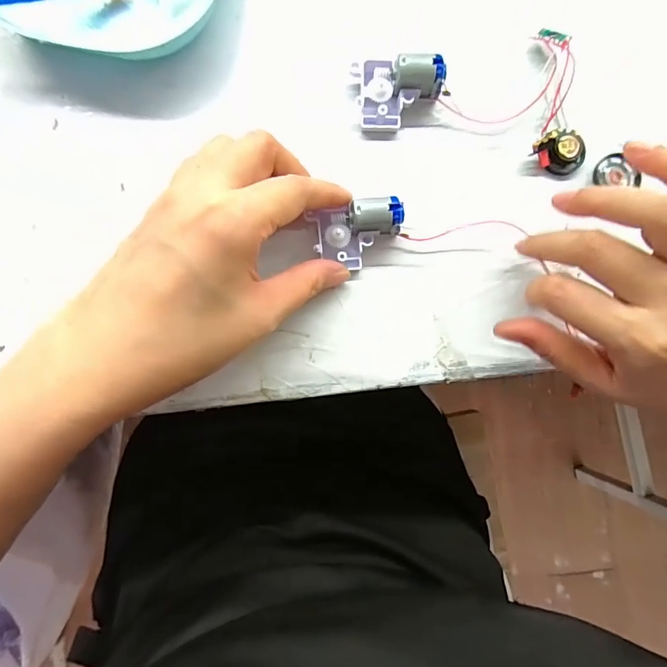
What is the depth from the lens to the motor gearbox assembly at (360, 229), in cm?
22.6
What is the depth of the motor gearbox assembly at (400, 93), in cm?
23.5
